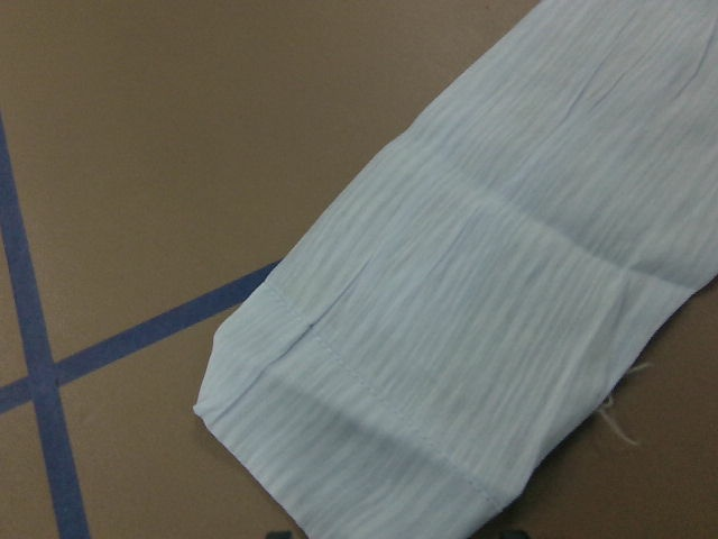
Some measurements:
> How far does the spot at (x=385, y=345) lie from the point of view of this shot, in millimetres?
Close to 185 millimetres.
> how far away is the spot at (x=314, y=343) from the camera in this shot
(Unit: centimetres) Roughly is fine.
About 19 centimetres.
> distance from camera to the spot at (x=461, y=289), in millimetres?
It's 191 millimetres away.
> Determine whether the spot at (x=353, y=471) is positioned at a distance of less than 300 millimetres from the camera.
Yep
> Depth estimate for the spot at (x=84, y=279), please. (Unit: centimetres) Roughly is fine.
Close to 21 centimetres.
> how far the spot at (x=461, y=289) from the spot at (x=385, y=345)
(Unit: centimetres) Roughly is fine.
Roughly 3 centimetres.
